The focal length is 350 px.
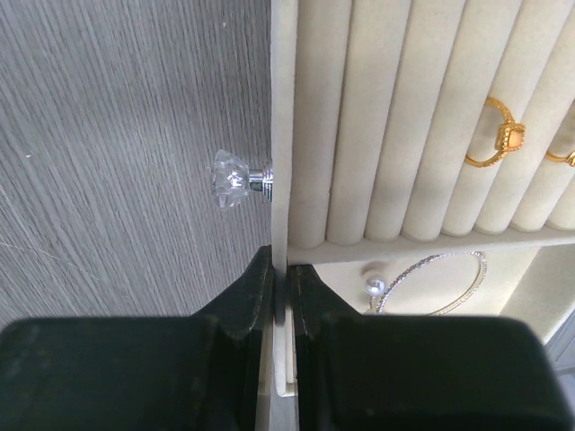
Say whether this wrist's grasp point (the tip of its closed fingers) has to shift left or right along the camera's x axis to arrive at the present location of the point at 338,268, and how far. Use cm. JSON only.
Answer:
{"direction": "right", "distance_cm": 2.5}

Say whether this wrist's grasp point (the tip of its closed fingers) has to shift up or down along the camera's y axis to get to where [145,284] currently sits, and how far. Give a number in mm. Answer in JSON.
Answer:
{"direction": "down", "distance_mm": 27}

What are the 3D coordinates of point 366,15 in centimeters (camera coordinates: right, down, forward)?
(1.9, -4.9, 8.5)

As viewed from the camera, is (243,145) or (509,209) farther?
(243,145)

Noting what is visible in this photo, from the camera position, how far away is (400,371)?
1.23 inches

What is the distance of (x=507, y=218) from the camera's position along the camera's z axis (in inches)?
5.14

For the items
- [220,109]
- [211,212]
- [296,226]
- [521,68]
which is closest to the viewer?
[521,68]

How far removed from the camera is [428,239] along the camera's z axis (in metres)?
0.13

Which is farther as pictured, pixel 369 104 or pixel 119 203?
pixel 119 203

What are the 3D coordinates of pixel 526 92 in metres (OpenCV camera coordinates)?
(0.069, -0.036, 0.101)

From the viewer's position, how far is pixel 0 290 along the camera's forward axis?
20.9 centimetres

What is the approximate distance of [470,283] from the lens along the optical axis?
17.4cm

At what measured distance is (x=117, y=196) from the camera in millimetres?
189

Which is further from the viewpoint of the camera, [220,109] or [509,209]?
[220,109]

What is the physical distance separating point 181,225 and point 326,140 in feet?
0.43

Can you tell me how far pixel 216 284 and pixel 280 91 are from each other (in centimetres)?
18.2

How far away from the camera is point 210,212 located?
0.681ft

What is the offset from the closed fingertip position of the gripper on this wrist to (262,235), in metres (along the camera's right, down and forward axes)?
(-0.014, -0.005, 0.077)

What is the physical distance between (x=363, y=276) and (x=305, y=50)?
0.11 metres

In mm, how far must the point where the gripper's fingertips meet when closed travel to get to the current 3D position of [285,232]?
41

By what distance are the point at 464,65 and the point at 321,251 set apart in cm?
7.4

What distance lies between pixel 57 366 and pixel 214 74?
0.15 m

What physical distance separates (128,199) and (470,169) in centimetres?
16.6

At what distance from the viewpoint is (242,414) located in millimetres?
64

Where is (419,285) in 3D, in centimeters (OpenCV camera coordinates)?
(6.4, 3.5, 17.3)

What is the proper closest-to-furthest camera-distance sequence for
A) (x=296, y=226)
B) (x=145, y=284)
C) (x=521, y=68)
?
(x=521, y=68)
(x=296, y=226)
(x=145, y=284)

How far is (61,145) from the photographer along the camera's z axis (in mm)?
166
